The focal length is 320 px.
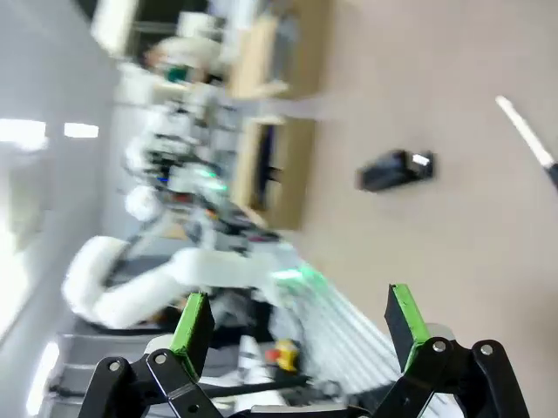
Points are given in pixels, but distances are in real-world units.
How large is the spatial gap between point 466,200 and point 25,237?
11.156 ft

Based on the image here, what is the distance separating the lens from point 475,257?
280mm

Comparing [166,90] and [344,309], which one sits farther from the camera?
[166,90]

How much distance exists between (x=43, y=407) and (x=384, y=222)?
3.73m

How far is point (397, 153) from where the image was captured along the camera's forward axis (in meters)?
0.34

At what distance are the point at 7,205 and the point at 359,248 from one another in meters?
2.93

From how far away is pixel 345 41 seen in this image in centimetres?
54.4

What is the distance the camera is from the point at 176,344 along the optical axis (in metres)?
0.10

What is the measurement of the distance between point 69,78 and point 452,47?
13.079 ft

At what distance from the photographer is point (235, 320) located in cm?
286.3

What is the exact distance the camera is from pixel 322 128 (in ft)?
2.04

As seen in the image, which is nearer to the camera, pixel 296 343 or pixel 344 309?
pixel 344 309

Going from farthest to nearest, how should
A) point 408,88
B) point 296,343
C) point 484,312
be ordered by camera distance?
point 296,343 → point 408,88 → point 484,312

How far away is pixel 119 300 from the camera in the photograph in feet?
2.62

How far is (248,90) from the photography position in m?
0.83

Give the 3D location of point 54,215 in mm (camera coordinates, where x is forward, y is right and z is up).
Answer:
(3069, -2643, -4)

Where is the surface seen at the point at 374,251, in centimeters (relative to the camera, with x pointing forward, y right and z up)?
(44.7, 13.8, -5.3)

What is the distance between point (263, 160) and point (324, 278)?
12.94 inches

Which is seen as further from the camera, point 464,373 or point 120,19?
point 120,19

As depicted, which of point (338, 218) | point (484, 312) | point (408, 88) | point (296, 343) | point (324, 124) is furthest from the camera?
point (296, 343)

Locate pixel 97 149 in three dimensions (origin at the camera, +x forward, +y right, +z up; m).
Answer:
(4.409, -2.907, 1.051)

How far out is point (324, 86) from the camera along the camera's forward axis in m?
0.62

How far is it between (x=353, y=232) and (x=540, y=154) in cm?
32.3
